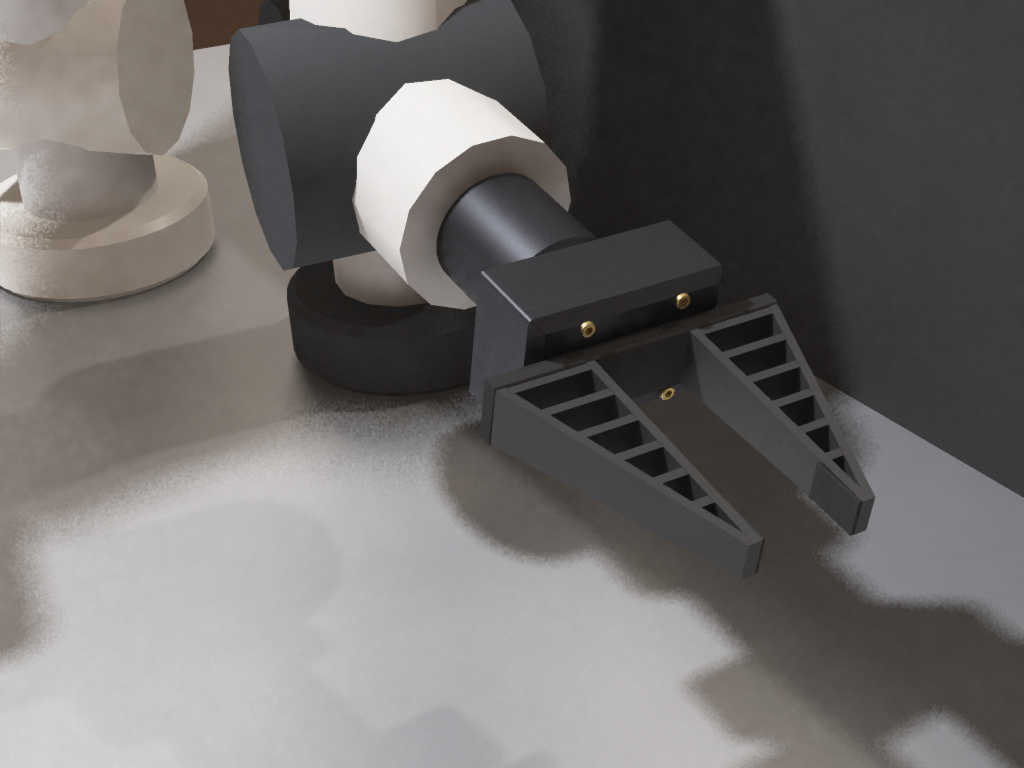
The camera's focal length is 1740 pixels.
1. Is it the case that the point at [455, 330] lies farther from the camera than the point at [416, 121]?
yes
2. Tell me how far into the scene the point at [457, 312] sits, measured from the camera. Give it in centimeters.
76.9 cm
3. Need depth of the point at [910, 381] from the camera. Give it in centimeters.
71.8 cm
4. The point at [502, 170] — depth? Give it in centimeters.
56.5 cm
5. Compute the depth of the point at [455, 314] in camera coordinates. Give it in centimeters.
76.7 cm
6. how far away is the point at [214, 1] from the camera in this shot
Give it in centimeters.
373.5 cm
7. How far is the point at [455, 314] located from the point at [457, 312]? Give it in centimeters.
0.2 cm
